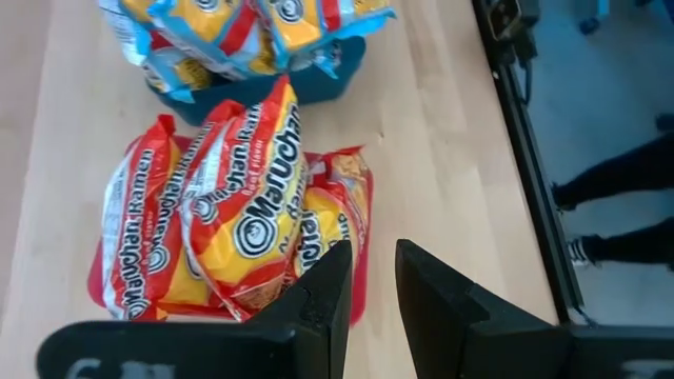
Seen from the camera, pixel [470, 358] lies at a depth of 5.6 cm.
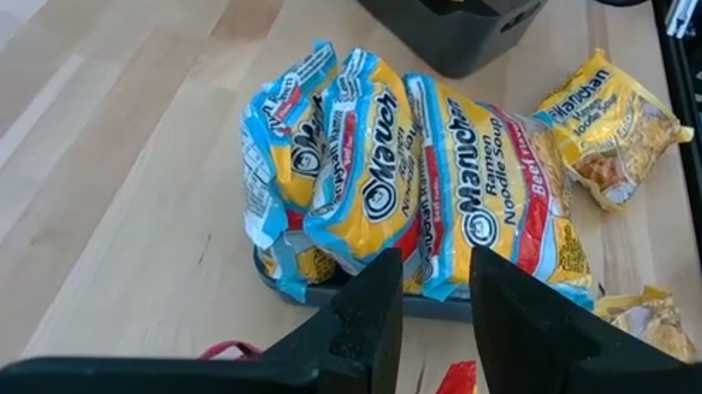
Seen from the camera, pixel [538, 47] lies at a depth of 47.9 cm.
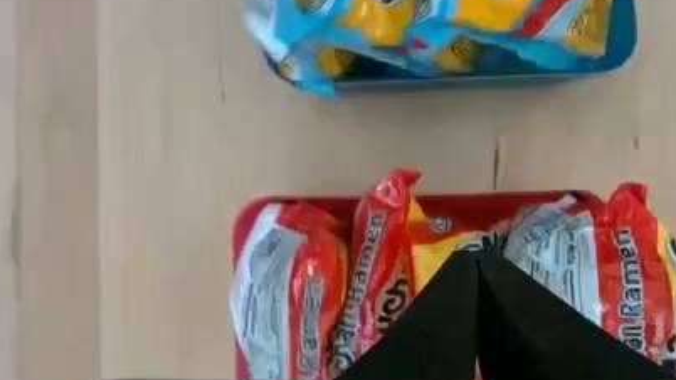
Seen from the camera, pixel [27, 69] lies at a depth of 35.3 cm.
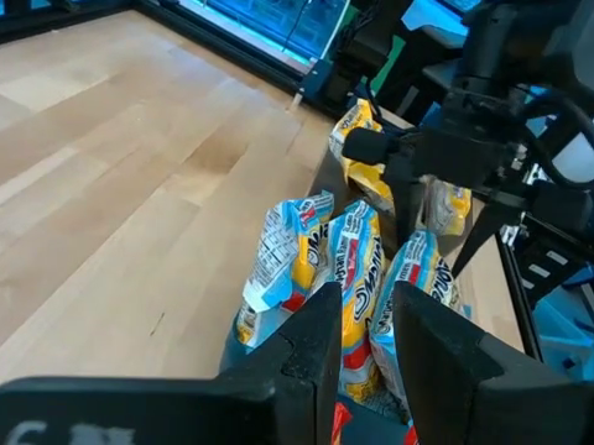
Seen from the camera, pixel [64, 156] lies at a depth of 39.6 cm.
